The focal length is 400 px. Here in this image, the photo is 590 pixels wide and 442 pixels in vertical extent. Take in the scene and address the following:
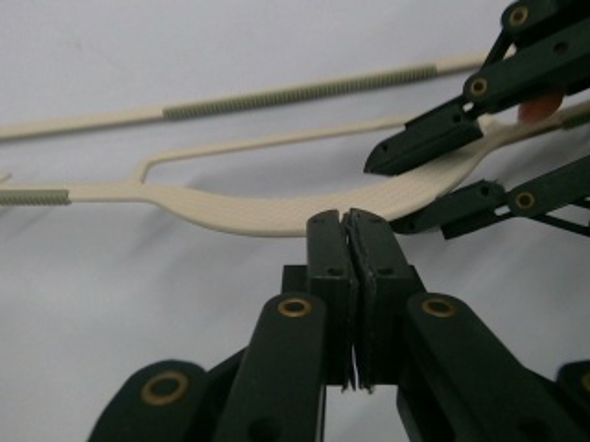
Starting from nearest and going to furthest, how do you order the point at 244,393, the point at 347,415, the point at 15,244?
1. the point at 244,393
2. the point at 347,415
3. the point at 15,244

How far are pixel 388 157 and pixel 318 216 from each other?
0.044 metres

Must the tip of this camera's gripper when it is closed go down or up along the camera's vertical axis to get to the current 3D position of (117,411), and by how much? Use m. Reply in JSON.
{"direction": "down", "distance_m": 0.018}

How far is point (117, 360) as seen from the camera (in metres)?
0.168

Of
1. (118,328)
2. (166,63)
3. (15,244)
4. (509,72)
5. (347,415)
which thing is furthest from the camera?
(166,63)

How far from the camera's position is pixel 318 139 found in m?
0.200

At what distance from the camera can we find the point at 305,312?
2.72 inches

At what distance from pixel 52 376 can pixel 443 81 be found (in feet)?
0.749

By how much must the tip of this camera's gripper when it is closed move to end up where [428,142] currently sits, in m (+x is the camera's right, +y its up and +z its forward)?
(0.029, 0.031, 0.007)

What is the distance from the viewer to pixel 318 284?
0.076m

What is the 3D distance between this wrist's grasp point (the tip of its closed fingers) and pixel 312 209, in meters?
0.014

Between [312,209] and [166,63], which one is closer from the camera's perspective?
[312,209]

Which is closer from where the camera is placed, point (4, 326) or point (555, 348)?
point (555, 348)

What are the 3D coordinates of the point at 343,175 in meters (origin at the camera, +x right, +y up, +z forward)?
(0.023, 0.022, 0.191)

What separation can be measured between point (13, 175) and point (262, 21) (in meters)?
0.160

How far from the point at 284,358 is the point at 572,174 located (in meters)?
0.100

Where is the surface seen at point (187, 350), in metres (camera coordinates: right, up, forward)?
(-0.045, -0.054, 0.166)

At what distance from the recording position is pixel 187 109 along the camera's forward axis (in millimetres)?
215

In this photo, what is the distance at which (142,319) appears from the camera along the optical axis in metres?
0.173

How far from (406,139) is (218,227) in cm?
6.5

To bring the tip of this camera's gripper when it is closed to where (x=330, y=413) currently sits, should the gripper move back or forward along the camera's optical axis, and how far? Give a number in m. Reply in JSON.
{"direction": "forward", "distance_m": 0.039}

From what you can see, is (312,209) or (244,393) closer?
(244,393)

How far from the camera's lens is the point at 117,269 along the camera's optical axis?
0.603 ft

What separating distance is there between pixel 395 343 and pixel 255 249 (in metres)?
0.112

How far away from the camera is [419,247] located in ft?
0.568

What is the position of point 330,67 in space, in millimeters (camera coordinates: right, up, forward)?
(20, 84, 217)

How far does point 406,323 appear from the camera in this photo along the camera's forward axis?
0.225 feet
